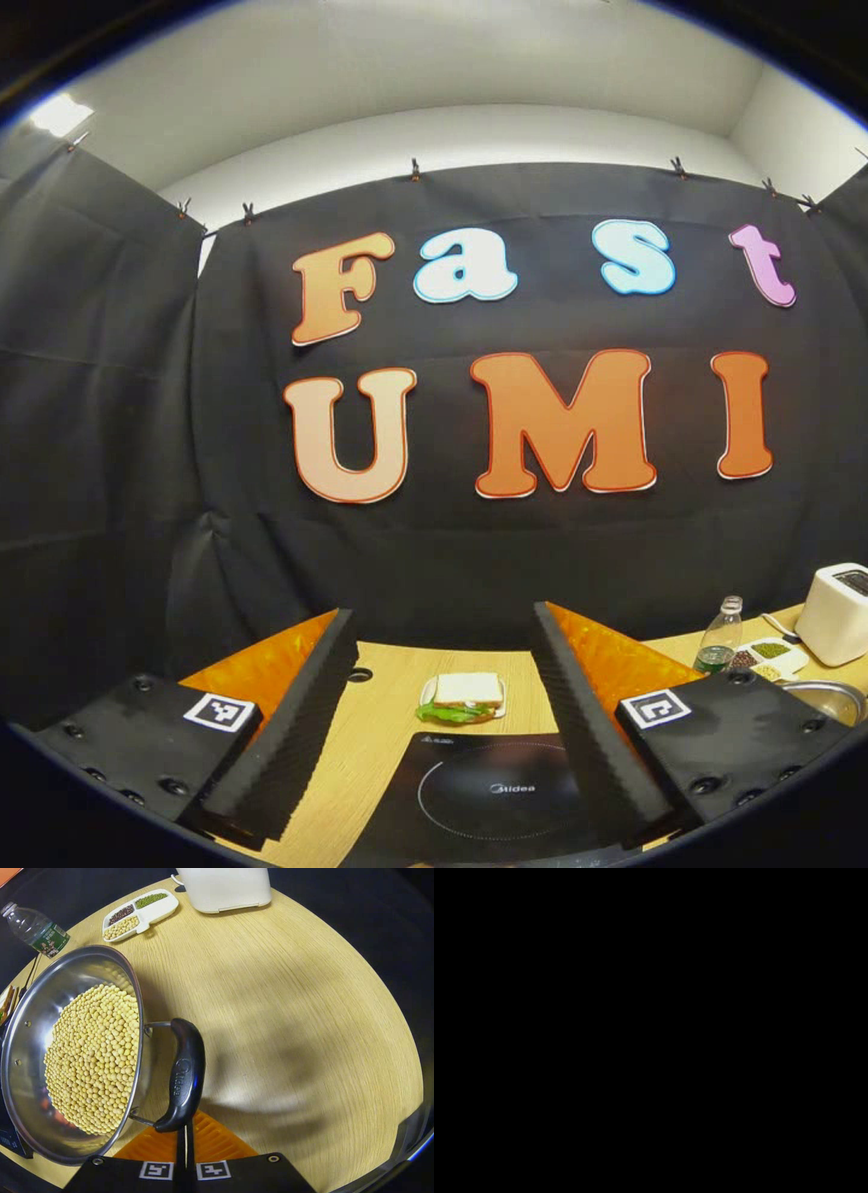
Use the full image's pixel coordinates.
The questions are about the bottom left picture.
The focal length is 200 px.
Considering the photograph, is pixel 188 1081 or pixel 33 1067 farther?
pixel 33 1067

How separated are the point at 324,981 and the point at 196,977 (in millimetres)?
145

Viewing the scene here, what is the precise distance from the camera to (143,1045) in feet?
0.374

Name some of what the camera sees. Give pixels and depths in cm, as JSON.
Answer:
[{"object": "pot", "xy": [79, 1059], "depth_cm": 19.0}, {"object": "dark handle", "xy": [181, 1077], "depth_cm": 9.6}, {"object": "wooden table", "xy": [289, 1005], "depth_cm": 17.8}]

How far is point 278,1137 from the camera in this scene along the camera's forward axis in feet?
0.451

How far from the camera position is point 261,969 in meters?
0.197

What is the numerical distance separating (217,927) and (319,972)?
0.153 m

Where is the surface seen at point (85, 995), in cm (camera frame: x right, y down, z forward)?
(-18.2, -5.7, 21.8)

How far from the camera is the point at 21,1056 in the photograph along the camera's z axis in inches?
6.92

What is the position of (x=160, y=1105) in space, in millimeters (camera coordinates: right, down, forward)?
(-52, 82, 166)

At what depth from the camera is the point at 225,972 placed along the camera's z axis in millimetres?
204

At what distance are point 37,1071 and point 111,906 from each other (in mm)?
512

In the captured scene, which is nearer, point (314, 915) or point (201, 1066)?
point (201, 1066)

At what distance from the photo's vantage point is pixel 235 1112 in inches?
6.03

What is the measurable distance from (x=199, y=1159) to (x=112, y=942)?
14.78 inches

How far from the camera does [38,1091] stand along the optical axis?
6.90 inches

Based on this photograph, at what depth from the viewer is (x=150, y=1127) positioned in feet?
0.335
